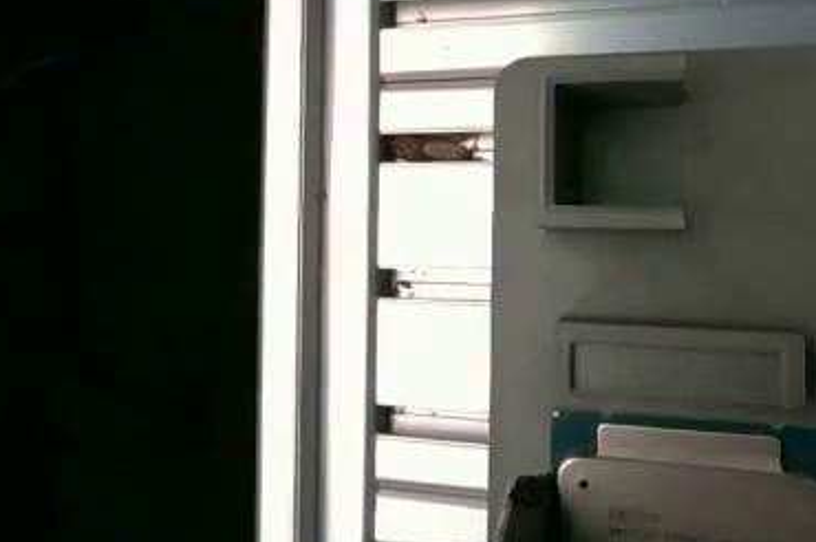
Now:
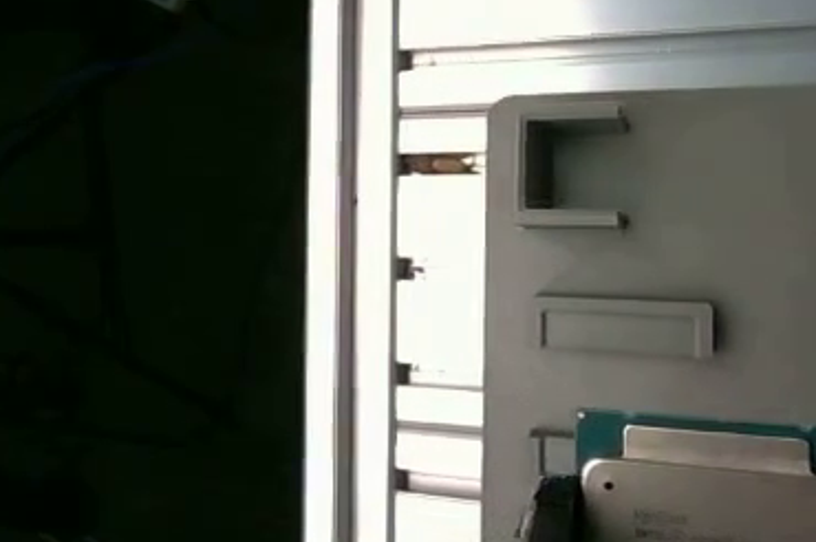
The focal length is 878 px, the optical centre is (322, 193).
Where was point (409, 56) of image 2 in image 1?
[392, 9]
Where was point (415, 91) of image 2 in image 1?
[400, 54]
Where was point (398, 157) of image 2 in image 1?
[378, 139]
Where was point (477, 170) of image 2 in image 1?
[481, 156]
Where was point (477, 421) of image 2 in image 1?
[481, 483]
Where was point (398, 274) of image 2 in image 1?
[378, 290]
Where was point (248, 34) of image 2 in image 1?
[217, 21]
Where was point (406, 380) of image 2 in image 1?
[389, 426]
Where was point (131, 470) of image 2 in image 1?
[92, 486]
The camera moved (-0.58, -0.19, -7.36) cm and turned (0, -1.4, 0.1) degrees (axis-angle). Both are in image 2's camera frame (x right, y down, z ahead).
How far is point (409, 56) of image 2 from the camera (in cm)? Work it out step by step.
In image 1: (392, 9)
Lens distortion: small
With the camera's turn undone = (392, 9) rotated by (0, 1.4, -0.1) degrees = (413, 8)
Disparity in y = 8 - 56 = -48 px
Pixels from centre = 8 - 193 = -185 px
Depth = (focal length * move down - pixels from centre * move ahead) / disparity = (878 * (-0.19) - (-185) * (-7.36)) / (-48) = (-166.82 - 1361.6) / (-48) = -1528.42 / (-48) = 31.8 cm
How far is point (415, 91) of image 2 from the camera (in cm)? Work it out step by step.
In image 1: (400, 54)
Lens distortion: small
With the camera's turn undone = (400, 54) rotated by (0, 1.4, -0.1) degrees = (421, 54)
Disparity in y = 54 - 91 = -37 px
Pixels from centre = 54 - 193 = -139 px
Depth = (focal length * move down - pixels from centre * move ahead) / disparity = (878 * (-0.19) - (-139) * (-7.36)) / (-37) = (-166.82 - 1023.04) / (-37) = -1189.86 / (-37) = 32.2 cm
